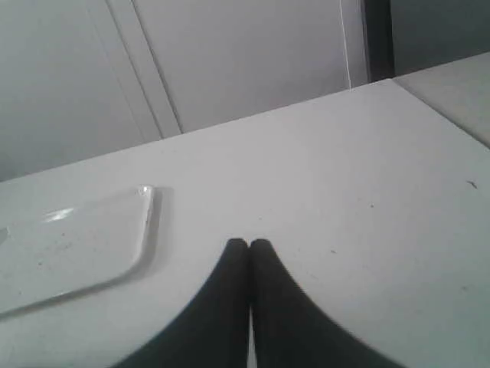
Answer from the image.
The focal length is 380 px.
Prompt: Sideways adjustment for the tray at pixel column 77, row 245 in cm?
Response: Left: 20.5cm

Prompt: Tell me how much farther the gripper must advance to line up with the tray at pixel column 77, row 245. I need it in cm.
Response: 31.3cm

